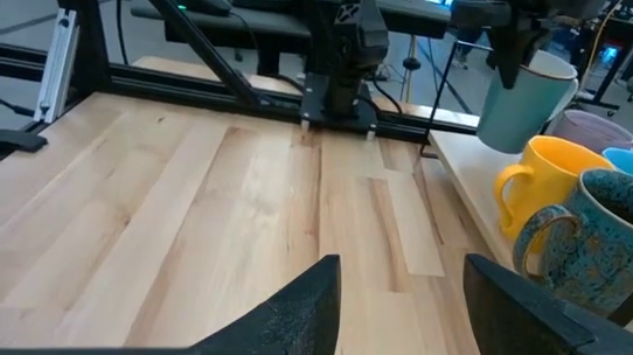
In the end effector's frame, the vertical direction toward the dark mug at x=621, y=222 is down.
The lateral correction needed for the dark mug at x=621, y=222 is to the right.
